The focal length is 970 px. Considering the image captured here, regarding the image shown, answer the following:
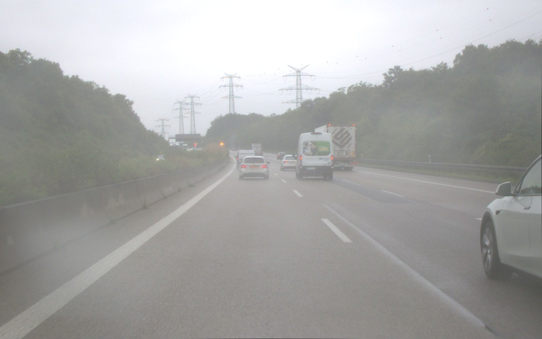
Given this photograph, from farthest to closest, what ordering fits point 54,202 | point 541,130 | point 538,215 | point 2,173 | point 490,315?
point 541,130 → point 2,173 → point 54,202 → point 538,215 → point 490,315

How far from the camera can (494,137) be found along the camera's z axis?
70962mm

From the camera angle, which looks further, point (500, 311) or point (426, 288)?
point (426, 288)

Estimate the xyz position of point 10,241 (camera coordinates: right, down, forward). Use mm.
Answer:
(-3352, 967, 12557)

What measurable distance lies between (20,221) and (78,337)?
5363mm

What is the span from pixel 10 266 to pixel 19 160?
5.30m

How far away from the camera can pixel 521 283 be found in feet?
34.1

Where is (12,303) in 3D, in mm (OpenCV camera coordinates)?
(-2628, 1400, 9910)

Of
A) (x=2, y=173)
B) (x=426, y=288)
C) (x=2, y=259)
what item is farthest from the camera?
(x=2, y=173)

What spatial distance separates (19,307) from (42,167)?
7.88 meters

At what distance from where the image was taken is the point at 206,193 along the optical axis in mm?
36707

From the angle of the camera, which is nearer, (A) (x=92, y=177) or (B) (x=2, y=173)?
(B) (x=2, y=173)

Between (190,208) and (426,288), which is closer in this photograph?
(426,288)

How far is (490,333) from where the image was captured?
8.22 metres

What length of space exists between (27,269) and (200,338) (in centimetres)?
527

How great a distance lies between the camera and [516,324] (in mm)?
8787

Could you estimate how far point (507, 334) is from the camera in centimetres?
805

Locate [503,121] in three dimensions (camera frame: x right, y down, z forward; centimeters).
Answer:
(1765, -336, 7295)

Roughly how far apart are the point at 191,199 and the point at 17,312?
2233cm

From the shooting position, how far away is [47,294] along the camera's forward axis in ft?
34.1

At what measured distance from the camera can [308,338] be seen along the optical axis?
8.00 metres

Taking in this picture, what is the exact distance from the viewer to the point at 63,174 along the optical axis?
1743 cm

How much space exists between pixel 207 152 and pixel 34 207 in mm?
48507
